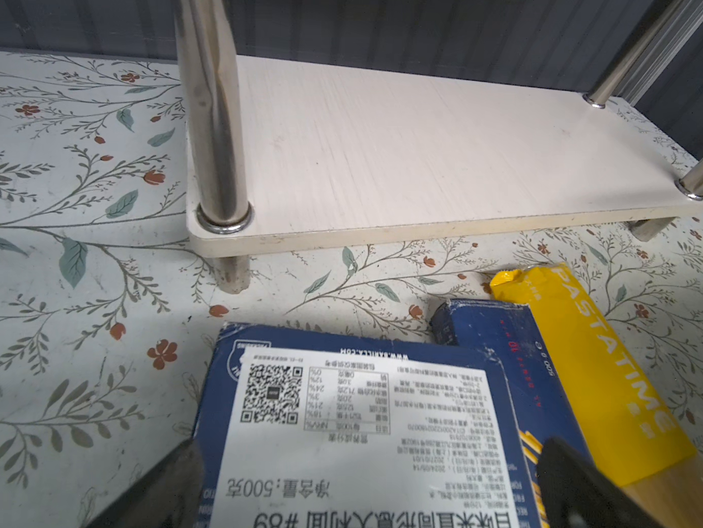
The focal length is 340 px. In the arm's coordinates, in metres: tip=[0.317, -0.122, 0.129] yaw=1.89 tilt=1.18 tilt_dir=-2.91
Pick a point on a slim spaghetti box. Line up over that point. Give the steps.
Slim spaghetti box: pixel (357, 438)
Spot straight below the gripper: (343, 489)
Error right in the image ≈ 0.006 m
Error up in the image ≈ 0.017 m
Image right, in the arm's axes = (cos(yaw), sin(yaw)) = (cos(1.89), sin(1.89)) = (-0.314, 0.949)
Image up, in the arm's axes = (-sin(yaw), cos(yaw)) = (-0.949, -0.314)
Move = error right · image right + error up · image up = 0.006 · (-0.314, 0.949) + 0.017 · (-0.949, -0.314) = (-0.018, 0.000) m
New position = tip + move = (0.317, -0.122) + (-0.018, 0.000) = (0.299, -0.122) m
Distance to move = √((-0.018)² + 0.000²) = 0.018 m
Lined up before moving (within 0.02 m)? 0.018 < 0.02, so yes
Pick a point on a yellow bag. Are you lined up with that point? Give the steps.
Yellow bag: pixel (636, 438)
Spot straight below the gripper: (343, 489)
Error right in the image ≈ 0.203 m
Error up in the image ≈ 0.041 m
Image right, in the arm's axes = (cos(yaw), sin(yaw)) = (cos(1.89), sin(1.89)) = (-0.314, 0.949)
Image up, in the arm's axes = (-sin(yaw), cos(yaw)) = (-0.949, -0.314)
Move = error right · image right + error up · image up = 0.203 · (-0.314, 0.949) + 0.041 · (-0.949, -0.314) = (-0.103, 0.180) m
New position = tip + move = (0.317, -0.122) + (-0.103, 0.180) = (0.214, 0.058) m
Distance to move = √((-0.103)² + 0.180²) = 0.207 m
Lined up (within 0.02 m)? 0.207 ≥ 0.02, so no
